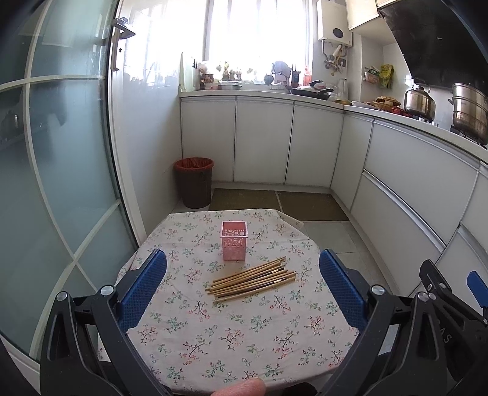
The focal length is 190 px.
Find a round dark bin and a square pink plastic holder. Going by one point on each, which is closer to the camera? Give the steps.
Round dark bin: pixel (194, 172), depth ≈ 112.5 cm
Square pink plastic holder: pixel (232, 238), depth ≈ 51.3 cm
Compare the depths: 51.3 < 112.5
Closer to the camera: square pink plastic holder
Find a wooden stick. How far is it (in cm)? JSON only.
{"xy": [278, 284], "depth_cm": 47.9}
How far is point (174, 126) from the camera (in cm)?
112.9
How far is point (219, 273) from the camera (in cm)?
51.3
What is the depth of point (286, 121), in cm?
122.8
